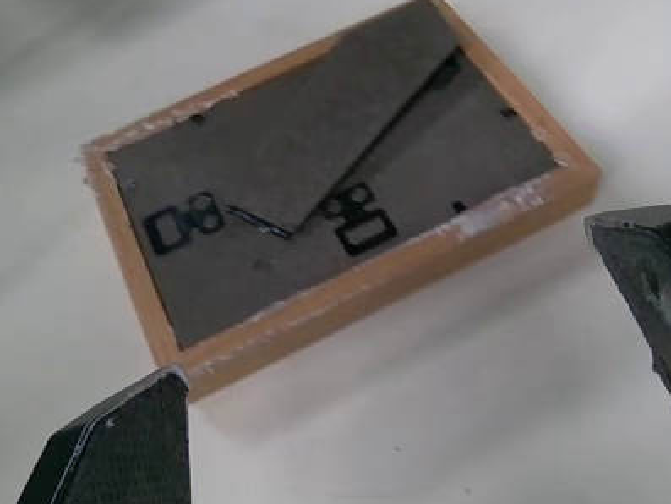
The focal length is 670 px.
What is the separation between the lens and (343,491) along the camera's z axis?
190mm

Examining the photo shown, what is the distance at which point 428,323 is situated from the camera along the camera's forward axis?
205 millimetres

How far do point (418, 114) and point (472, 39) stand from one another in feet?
0.132

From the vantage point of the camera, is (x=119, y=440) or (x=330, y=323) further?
(x=330, y=323)

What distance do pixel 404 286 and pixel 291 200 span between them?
0.155 ft

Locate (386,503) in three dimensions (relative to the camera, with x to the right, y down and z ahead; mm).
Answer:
(15, 72, 189)

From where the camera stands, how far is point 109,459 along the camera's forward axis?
0.254ft

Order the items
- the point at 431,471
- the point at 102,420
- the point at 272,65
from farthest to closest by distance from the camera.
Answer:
the point at 272,65, the point at 431,471, the point at 102,420

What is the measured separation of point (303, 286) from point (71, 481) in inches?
5.60

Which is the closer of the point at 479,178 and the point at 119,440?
the point at 119,440

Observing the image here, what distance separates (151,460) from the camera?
0.087 metres

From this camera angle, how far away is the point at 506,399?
198 millimetres

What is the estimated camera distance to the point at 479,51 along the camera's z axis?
24.9 cm

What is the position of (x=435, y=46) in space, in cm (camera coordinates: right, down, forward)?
(3.7, -7.6, 25.0)

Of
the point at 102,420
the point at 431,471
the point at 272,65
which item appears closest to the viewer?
the point at 102,420

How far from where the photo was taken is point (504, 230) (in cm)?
21.6

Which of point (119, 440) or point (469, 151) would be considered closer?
point (119, 440)

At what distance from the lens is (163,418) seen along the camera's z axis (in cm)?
9.3

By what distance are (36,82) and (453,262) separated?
0.717 feet

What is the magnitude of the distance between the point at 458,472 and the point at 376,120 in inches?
4.72

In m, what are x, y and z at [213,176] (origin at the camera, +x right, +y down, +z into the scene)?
(-0.043, -0.026, 0.234)

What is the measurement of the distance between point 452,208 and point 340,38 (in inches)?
3.50

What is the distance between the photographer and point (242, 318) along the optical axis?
0.207 metres
